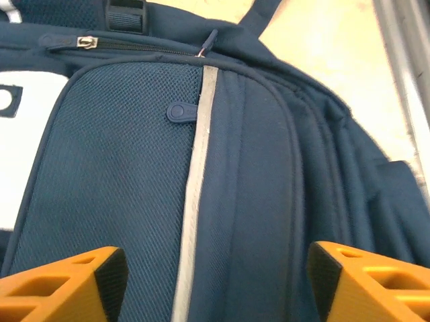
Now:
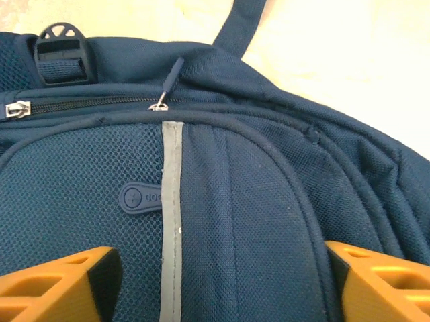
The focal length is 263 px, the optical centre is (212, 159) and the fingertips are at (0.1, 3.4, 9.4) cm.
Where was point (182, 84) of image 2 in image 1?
[213, 49]
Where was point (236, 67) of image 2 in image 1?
[254, 42]
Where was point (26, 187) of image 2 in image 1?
[95, 96]
